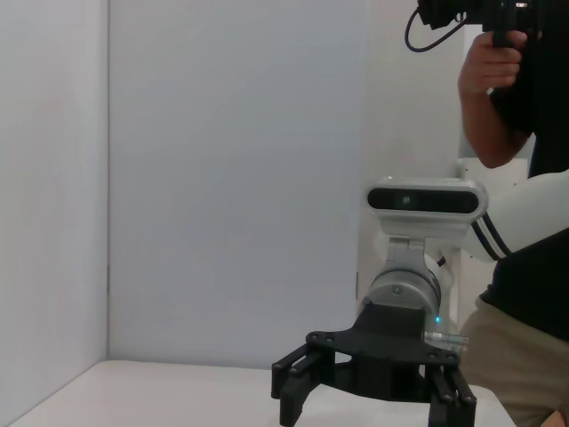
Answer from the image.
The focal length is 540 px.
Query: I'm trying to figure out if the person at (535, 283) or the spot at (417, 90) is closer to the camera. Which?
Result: The person at (535, 283) is nearer.
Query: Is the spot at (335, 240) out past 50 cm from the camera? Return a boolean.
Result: true
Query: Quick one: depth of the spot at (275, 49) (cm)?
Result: Roughly 79 cm.
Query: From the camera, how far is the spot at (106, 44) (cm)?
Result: Looks like 83 cm.
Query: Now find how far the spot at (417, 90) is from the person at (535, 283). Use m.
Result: approx 0.87 m
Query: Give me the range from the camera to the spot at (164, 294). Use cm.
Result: The spot at (164, 294) sits about 85 cm away.
